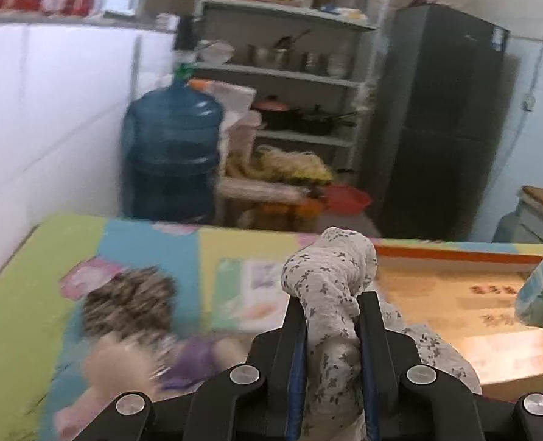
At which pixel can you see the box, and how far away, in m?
(466,318), 0.363 m

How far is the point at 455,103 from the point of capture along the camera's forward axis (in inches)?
73.53

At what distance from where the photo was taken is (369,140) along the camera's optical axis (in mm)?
2363

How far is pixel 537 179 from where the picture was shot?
171.8 centimetres

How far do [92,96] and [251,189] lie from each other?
22.32 inches

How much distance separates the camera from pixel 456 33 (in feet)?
5.460

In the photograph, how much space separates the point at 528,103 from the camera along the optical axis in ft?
5.746

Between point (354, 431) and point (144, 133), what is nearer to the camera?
point (354, 431)

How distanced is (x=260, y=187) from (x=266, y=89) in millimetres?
1298

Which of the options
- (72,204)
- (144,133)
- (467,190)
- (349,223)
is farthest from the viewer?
(467,190)

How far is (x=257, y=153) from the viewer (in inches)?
65.78

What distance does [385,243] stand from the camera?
1.748 ft

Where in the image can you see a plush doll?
(125,360)

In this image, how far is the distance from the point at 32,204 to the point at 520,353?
0.636m

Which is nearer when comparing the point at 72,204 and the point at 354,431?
the point at 354,431

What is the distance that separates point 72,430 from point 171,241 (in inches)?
11.93

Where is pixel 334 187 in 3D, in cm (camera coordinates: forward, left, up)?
(144.7, -24.5, 12.7)

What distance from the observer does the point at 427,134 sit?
1.942 metres

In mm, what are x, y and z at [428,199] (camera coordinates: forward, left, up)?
(2130, -947, 124)
